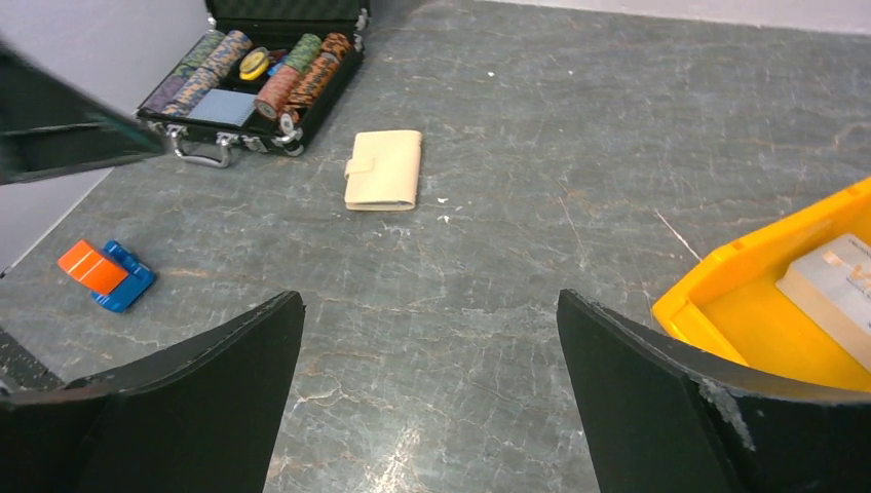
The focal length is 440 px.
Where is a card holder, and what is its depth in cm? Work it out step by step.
Location: (385, 168)
Edges: (345, 170), (419, 170)
Span in the image = 419 - 345 = 74 px
Actual span ~ 8.3 cm
Depth = focal length * actual span / span in the image = 440 * 8.3 / 74 = 49.4 cm
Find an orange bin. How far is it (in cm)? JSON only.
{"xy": [719, 277], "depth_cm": 31.8}
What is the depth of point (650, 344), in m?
0.095
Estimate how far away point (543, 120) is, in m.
0.504
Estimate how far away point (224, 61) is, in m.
0.657
